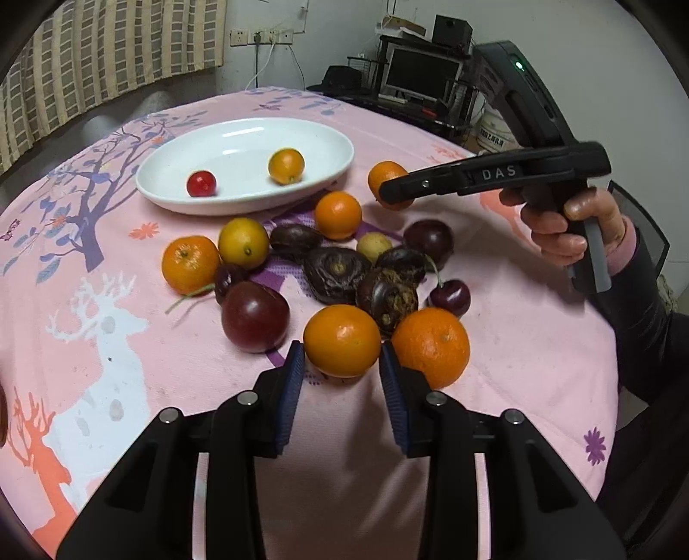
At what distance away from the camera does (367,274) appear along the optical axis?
158mm

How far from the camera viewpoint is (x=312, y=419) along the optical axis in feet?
0.408

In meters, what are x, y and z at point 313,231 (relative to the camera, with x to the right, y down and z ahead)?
(-0.019, -0.037, 0.183)

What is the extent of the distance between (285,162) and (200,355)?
0.613 ft

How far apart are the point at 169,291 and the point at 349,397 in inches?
5.58

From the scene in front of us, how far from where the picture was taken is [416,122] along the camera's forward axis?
3.080 ft

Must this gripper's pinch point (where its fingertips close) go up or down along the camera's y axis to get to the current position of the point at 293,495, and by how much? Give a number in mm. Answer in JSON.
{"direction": "down", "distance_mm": 67}

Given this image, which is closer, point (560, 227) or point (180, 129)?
point (560, 227)

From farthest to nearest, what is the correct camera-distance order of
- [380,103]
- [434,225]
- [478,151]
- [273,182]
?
[478,151] → [380,103] → [273,182] → [434,225]

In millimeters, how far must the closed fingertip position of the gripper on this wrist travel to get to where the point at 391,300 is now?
43

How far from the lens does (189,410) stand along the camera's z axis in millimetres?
115

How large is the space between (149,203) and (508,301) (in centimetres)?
36.7

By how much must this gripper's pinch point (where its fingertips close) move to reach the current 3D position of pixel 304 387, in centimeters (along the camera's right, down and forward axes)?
(-1.9, 2.2, 0.5)

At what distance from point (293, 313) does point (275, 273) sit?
0.121ft

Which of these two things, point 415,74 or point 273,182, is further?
point 415,74

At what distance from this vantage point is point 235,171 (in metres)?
0.270

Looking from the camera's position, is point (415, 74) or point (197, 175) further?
point (415, 74)

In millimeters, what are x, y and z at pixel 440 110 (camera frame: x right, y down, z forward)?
(430, -746, 901)

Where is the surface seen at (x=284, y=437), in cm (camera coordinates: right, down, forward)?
(-1.7, 4.6, 6.9)

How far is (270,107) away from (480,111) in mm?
1224

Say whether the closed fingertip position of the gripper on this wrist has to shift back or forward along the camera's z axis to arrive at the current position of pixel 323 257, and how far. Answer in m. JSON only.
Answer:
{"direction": "forward", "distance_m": 0.040}

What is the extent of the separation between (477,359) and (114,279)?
27.9 centimetres

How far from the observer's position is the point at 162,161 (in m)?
0.253

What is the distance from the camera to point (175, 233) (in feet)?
0.648

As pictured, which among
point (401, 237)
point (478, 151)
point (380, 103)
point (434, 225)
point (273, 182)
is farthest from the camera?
point (478, 151)

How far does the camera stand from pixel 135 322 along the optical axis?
5.57 inches

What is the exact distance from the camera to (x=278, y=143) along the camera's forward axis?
12.93 inches
